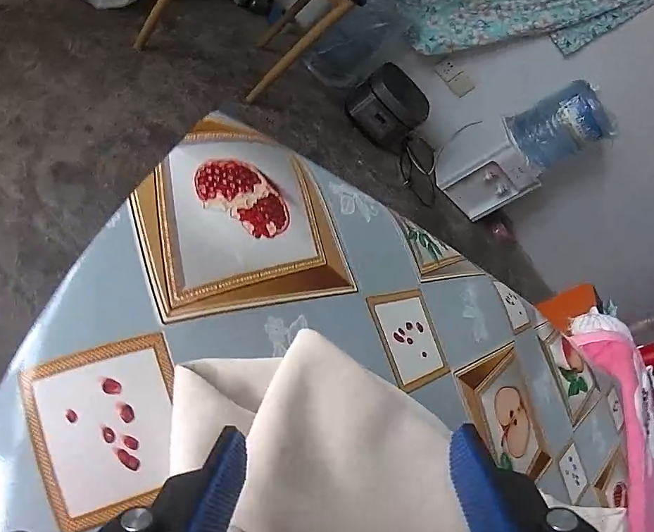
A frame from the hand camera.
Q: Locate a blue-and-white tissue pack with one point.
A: I can't find the blue-and-white tissue pack in this picture.
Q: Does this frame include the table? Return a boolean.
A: true
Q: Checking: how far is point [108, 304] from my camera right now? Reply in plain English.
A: The distance from the camera to point [108, 304] is 17.2 centimetres.
